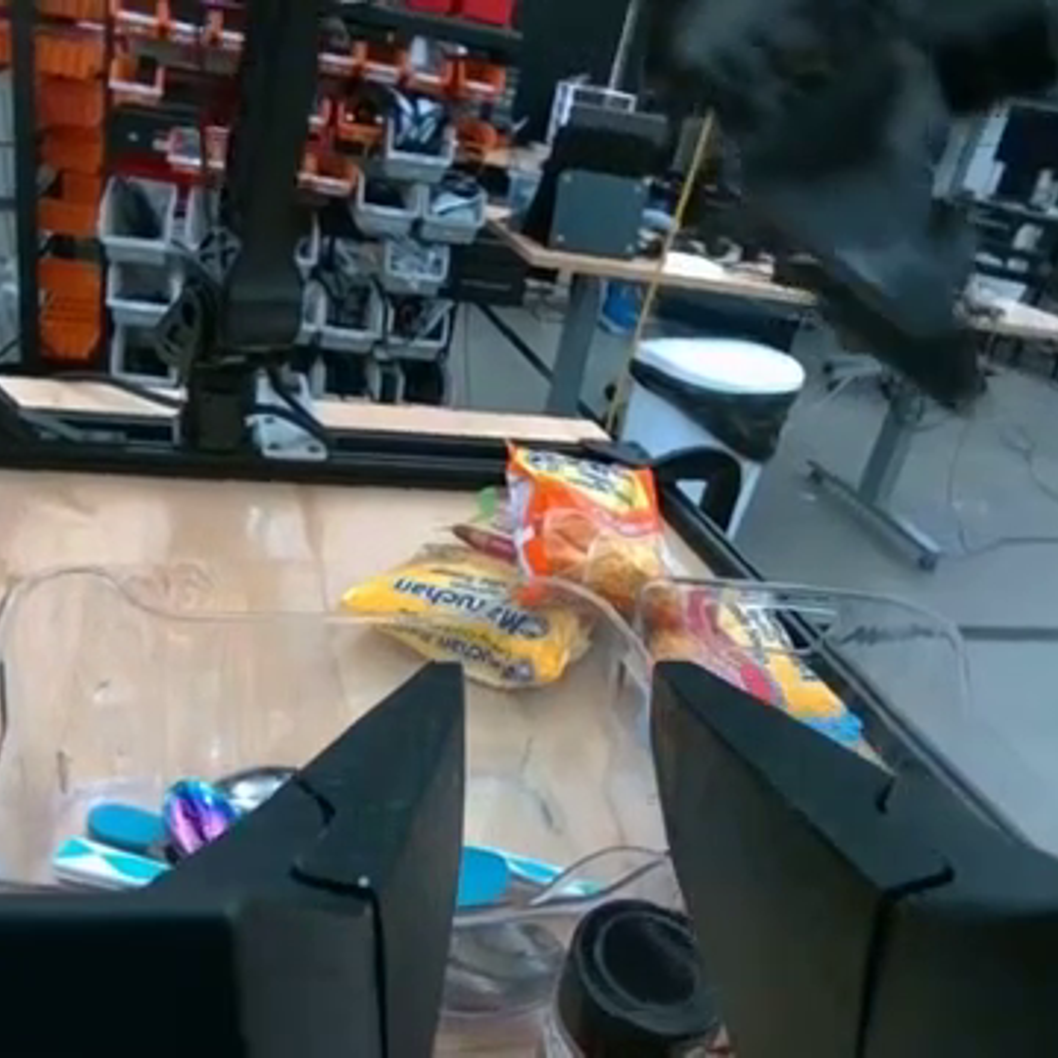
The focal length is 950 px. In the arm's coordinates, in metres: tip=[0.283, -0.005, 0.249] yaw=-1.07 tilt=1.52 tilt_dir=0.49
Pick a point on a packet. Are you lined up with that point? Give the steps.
Packet: pixel (512, 642)
Where the gripper would land if lowered straight down: below the picture
Error right in the picture ≈ 0.046 m
Error up in the picture ≈ 0.358 m
Picture right, in the arm's axes = (cos(yaw), sin(yaw)) = (cos(-1.07), sin(-1.07)) = (0.480, -0.877)
Picture up, in the arm's axes = (-sin(yaw), cos(yaw)) = (0.877, 0.480)
Move = error right · picture right + error up · picture up = 0.046 · (0.480, -0.877) + 0.358 · (0.877, 0.480) = (0.336, 0.131) m
New position = tip + move = (0.283, -0.005) + (0.336, 0.131) = (0.619, 0.126) m
Length of the move = √(0.336² + 0.131²) = 0.361 m
Lined up (within 0.02 m)? 0.361 ≥ 0.02, so no
